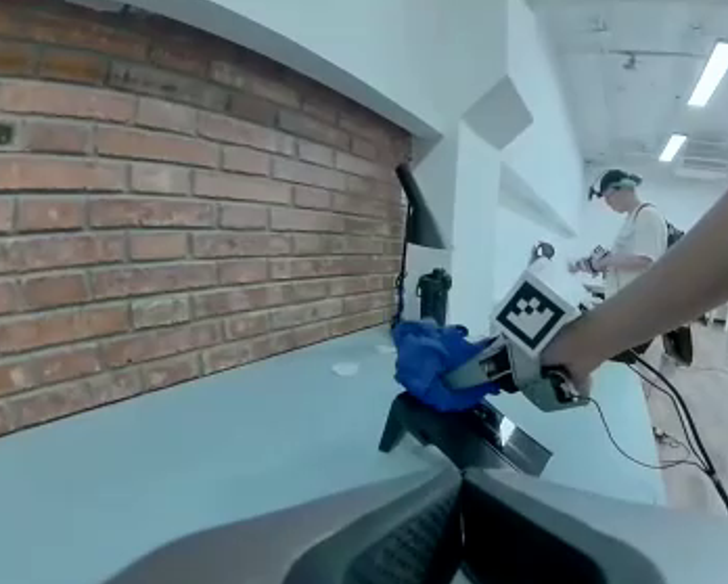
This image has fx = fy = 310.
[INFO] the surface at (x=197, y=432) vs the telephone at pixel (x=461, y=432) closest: the telephone at pixel (x=461, y=432)
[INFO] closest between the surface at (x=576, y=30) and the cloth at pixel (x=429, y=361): the cloth at pixel (x=429, y=361)
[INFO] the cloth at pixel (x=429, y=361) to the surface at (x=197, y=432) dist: 37.6 centimetres
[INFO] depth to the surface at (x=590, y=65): 224.8 centimetres
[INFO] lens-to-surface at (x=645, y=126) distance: 283.5 centimetres
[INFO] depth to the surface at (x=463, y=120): 98.9 centimetres
